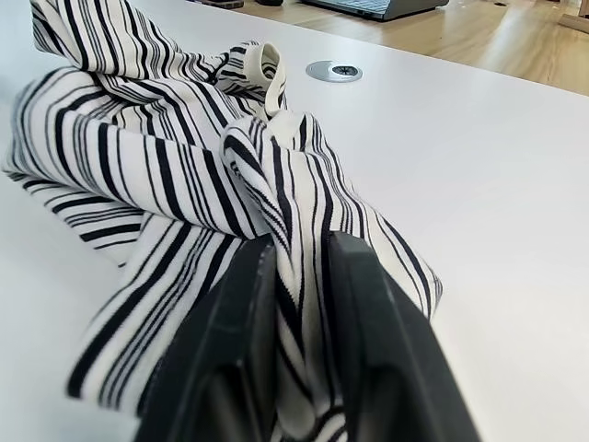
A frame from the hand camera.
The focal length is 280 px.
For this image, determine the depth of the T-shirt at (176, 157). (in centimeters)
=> 12.3 centimetres
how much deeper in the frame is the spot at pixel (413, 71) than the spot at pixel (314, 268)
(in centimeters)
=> 21.9 centimetres
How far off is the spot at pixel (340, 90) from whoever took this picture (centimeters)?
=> 26.6 centimetres
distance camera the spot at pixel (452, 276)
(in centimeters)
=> 12.5 centimetres
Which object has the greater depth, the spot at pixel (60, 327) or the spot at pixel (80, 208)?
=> the spot at pixel (80, 208)
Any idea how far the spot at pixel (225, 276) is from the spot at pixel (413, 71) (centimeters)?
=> 34.1 centimetres
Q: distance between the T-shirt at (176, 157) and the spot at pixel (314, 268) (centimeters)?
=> 8.1 centimetres
